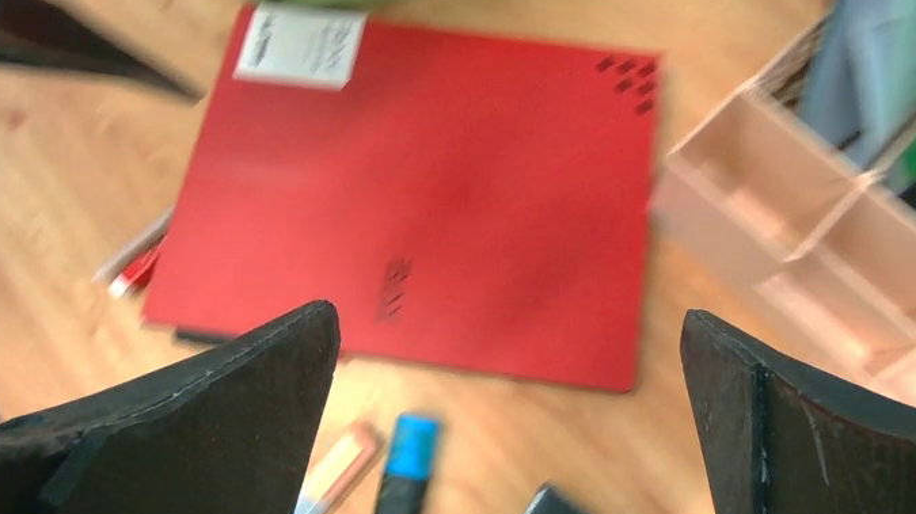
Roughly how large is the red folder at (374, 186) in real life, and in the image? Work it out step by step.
Actual size: about 30.3 cm
Edge pixels: (192, 161), (646, 225)
Apparent size = sqrt((646 - 192)^2 + (225 - 161)^2) = 458 px
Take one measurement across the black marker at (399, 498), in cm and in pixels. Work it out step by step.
Actual size: about 2.5 cm
Edge pixels: (379, 493), (423, 504)
Apparent size = sqrt((423 - 379)^2 + (504 - 493)^2) = 45 px
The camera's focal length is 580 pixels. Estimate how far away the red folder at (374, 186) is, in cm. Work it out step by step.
Distance from the camera = focal length * actual size / apparent size = 580 * 30.3 / 458 = 38.4 cm
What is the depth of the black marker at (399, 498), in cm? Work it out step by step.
Distance from the camera = focal length * actual size / apparent size = 580 * 2.5 / 45 = 32.2 cm
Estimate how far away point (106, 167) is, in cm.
41.7
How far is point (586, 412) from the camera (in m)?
0.35
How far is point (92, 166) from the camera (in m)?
0.42
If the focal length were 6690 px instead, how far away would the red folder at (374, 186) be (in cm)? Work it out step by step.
Distance from the camera = focal length * actual size / apparent size = 6690 * 30.3 / 458 = 442.6 cm
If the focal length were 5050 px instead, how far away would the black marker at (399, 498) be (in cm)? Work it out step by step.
Distance from the camera = focal length * actual size / apparent size = 5050 * 2.5 / 45 = 280.6 cm
